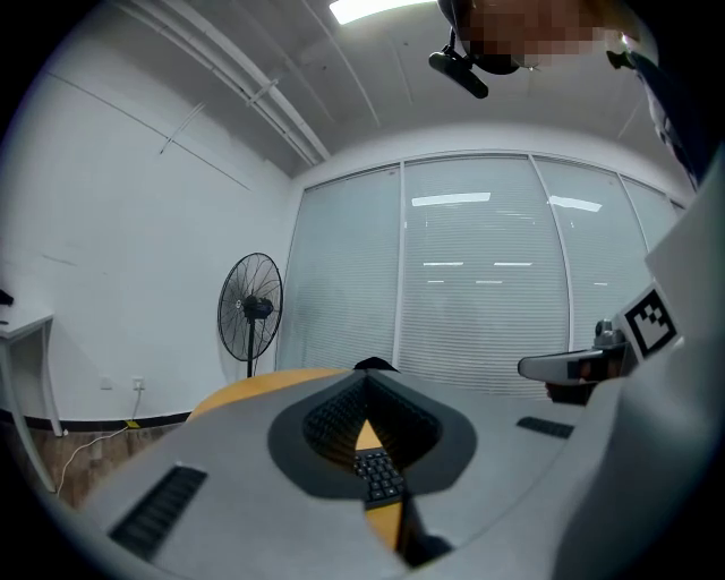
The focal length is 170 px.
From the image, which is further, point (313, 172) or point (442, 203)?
point (313, 172)

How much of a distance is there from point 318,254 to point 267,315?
2.105 feet

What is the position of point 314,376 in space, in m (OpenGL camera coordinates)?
(-0.241, -0.415, -0.757)

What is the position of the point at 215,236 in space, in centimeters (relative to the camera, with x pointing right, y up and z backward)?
(-118.6, 43.7, -108.1)

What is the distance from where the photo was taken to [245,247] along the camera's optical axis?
1326 mm

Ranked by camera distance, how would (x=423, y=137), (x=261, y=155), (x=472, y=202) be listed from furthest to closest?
(x=261, y=155) → (x=423, y=137) → (x=472, y=202)

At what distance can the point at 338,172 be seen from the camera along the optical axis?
1.505 meters

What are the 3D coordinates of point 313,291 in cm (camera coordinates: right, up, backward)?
(-41.8, -0.8, -136.1)

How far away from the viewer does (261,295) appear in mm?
1165

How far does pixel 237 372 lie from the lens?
46.11 inches

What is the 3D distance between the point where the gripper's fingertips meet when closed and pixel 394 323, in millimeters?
984

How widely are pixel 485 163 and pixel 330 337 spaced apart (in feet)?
5.859

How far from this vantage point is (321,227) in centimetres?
146.1

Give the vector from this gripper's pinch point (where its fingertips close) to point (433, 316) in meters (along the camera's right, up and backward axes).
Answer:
(0.409, -0.104, -0.880)

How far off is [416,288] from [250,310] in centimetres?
113.4

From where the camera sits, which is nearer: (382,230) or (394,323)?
(394,323)

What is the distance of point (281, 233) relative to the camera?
1643 millimetres

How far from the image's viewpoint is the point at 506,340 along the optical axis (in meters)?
0.792

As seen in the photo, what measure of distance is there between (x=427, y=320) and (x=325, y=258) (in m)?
0.909

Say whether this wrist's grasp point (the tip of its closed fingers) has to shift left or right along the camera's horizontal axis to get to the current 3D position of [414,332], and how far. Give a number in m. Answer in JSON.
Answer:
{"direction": "right", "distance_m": 0.297}

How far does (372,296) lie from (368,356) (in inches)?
15.86

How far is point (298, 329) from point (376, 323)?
680 mm

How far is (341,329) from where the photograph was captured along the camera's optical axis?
120.3 centimetres

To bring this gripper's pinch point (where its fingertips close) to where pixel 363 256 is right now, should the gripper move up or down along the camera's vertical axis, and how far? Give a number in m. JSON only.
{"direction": "up", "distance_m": 0.306}

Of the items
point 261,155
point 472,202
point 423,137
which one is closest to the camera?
point 472,202

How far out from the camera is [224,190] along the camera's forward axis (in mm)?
1101
